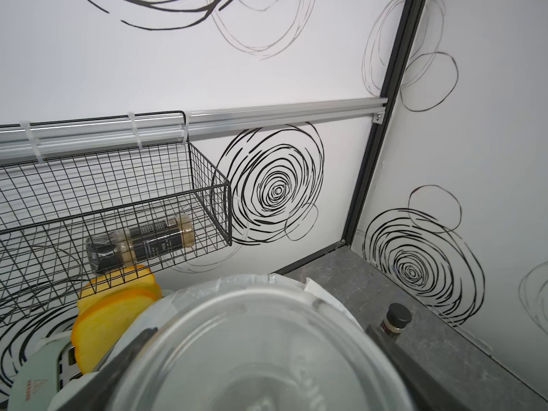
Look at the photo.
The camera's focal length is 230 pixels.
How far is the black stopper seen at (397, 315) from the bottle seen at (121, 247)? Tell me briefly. Best guess: 49.1cm.
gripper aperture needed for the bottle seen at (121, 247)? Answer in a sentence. I'd estimate 3.7cm.
